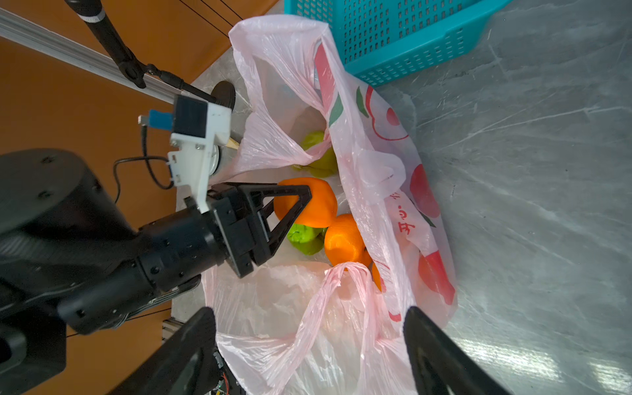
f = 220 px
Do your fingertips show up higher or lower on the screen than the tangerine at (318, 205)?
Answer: lower
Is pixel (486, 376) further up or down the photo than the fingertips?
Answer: down
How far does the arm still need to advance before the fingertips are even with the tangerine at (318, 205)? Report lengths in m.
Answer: 0.154 meters
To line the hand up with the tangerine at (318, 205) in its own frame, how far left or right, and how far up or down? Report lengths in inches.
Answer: right: 0.5 inches, down: 1.5 inches
